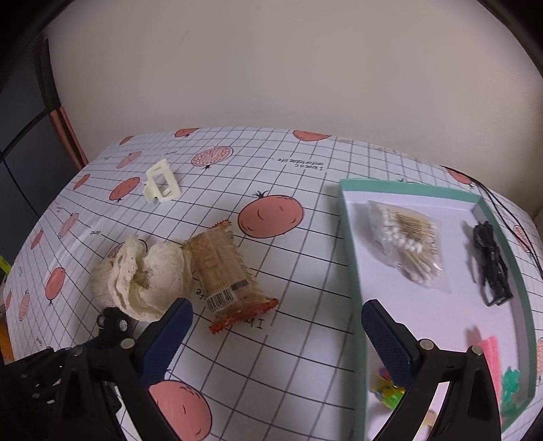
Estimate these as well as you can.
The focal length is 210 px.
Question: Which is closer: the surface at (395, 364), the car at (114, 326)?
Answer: The surface at (395, 364)

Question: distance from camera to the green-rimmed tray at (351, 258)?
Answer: Around 15.7 centimetres

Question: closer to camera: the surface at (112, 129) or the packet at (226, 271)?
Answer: The packet at (226, 271)

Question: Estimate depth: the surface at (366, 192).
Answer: Around 20.5 centimetres

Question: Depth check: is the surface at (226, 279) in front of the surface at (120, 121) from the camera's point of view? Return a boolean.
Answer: True

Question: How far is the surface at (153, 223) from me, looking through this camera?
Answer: Around 23.1 centimetres

